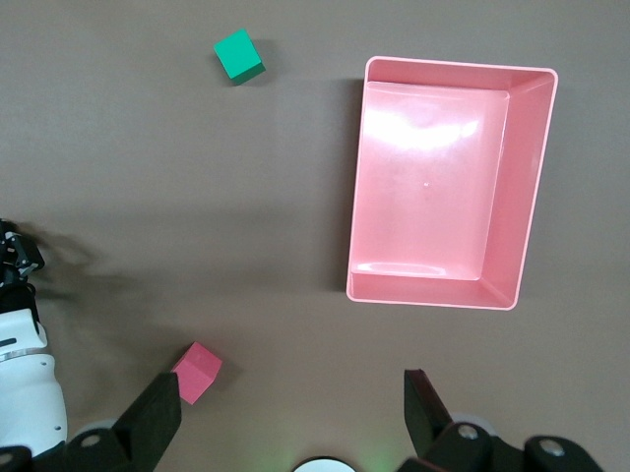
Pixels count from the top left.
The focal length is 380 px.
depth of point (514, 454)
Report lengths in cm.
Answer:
About 10.1 cm.
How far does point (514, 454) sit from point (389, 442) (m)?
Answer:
About 0.682 m.
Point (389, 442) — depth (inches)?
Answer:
About 27.4 in.
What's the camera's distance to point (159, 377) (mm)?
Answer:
About 143 mm.
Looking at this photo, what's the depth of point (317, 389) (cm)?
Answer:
About 67.4 cm.
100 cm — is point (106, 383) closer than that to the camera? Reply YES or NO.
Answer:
YES.
